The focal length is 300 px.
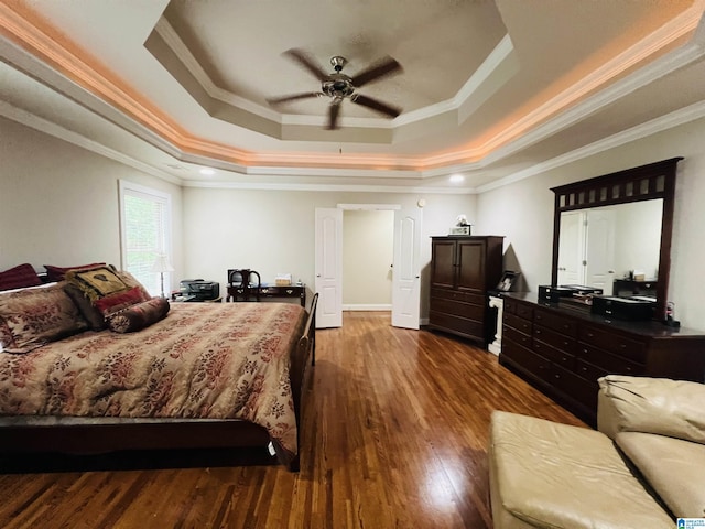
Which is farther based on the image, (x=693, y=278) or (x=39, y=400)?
(x=693, y=278)

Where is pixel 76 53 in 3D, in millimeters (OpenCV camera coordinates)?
(-1893, -1447, 2057)

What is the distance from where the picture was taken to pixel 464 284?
459cm

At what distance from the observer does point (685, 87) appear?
6.41 feet

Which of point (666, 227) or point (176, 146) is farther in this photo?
point (176, 146)

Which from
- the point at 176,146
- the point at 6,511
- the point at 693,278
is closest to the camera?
the point at 6,511

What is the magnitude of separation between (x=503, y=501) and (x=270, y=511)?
48.1 inches

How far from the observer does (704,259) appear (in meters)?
2.19

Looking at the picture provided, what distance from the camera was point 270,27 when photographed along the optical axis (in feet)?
6.86

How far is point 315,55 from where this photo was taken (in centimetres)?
242

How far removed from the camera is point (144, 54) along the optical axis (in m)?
2.05

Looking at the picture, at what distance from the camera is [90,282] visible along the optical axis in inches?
90.7

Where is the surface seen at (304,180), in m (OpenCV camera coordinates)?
(-0.77, -1.35, 4.82)

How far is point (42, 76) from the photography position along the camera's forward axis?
1902 mm

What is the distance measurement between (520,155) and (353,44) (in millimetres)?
2299

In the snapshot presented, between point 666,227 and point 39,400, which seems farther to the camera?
point 666,227

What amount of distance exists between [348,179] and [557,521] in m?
4.28

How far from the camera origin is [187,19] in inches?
78.9

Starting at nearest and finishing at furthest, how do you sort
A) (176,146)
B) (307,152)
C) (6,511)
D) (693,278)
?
(6,511)
(693,278)
(176,146)
(307,152)

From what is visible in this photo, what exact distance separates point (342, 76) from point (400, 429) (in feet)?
9.11

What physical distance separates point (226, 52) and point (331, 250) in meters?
3.24

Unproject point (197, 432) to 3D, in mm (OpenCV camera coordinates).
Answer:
(-997, 1082, 1932)

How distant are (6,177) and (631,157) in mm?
5200
